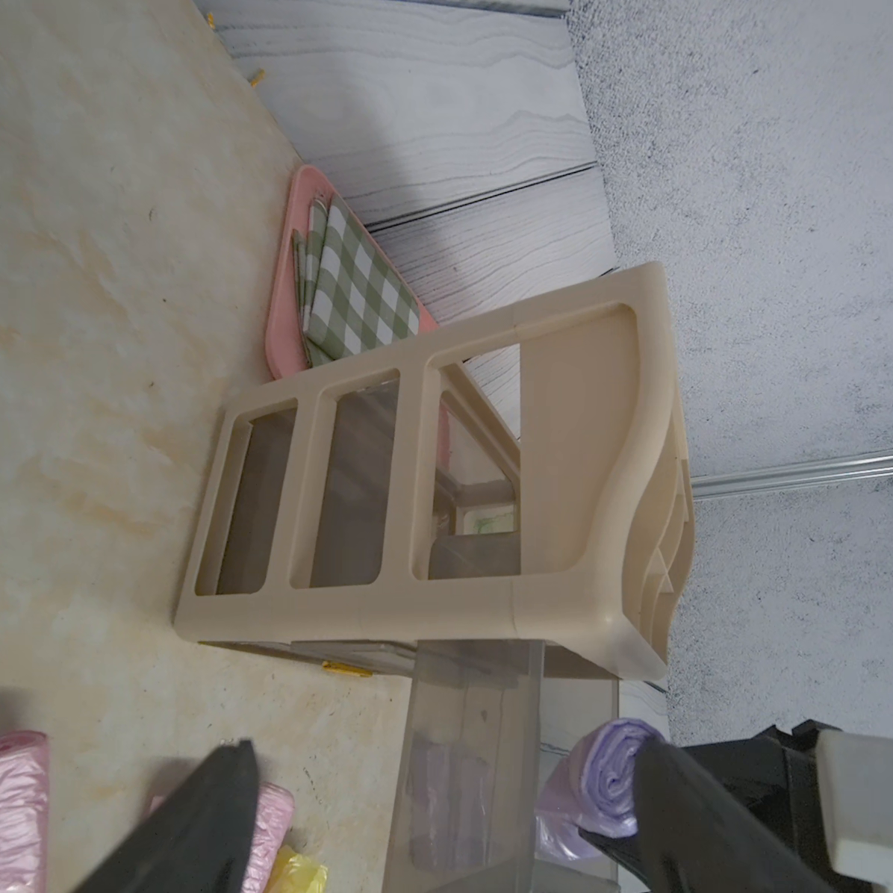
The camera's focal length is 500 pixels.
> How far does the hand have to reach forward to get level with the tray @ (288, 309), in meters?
About 0.374 m.
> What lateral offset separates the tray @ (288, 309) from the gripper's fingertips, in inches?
4.7 in left.
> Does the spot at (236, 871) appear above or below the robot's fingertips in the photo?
Below.
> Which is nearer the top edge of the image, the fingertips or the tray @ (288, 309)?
The tray @ (288, 309).
